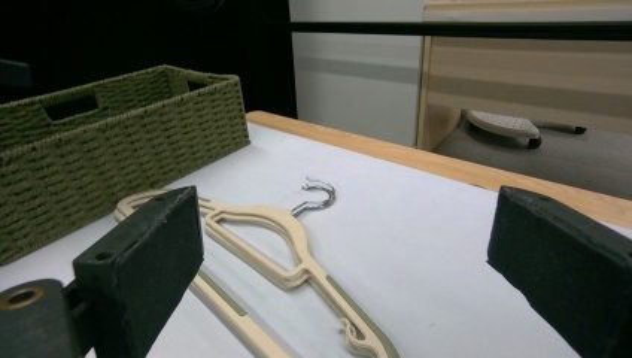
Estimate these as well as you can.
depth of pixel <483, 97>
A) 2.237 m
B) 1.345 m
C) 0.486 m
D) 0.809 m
B)
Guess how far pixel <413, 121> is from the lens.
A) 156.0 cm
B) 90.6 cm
A)
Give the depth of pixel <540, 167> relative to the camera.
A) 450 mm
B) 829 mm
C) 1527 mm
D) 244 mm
C)
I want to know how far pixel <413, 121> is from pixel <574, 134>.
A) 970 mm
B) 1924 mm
A)
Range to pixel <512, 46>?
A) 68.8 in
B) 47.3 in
B)
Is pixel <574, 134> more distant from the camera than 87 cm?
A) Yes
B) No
A)
